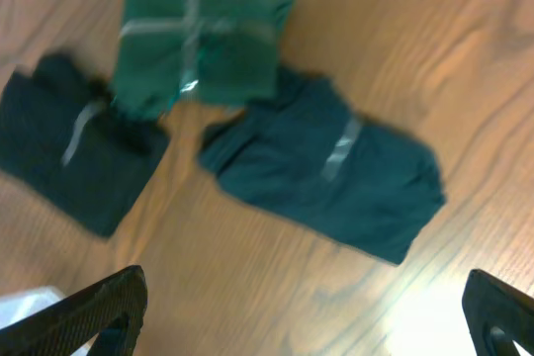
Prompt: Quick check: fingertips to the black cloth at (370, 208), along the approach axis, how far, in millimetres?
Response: Something like 182 mm.

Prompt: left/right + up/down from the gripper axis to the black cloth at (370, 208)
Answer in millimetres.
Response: It's 58 mm to the right and 76 mm down in the gripper's frame.

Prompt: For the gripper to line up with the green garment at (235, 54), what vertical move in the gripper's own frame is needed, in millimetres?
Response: Go 51 mm up.

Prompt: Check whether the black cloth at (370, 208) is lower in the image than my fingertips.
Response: No.

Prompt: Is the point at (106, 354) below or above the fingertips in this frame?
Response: In the frame, the point at (106, 354) is below the fingertips.

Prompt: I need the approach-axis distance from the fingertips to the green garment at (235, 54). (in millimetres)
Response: The green garment at (235, 54) is 246 mm ahead.

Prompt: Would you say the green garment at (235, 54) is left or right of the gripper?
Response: Left for the green garment at (235, 54).

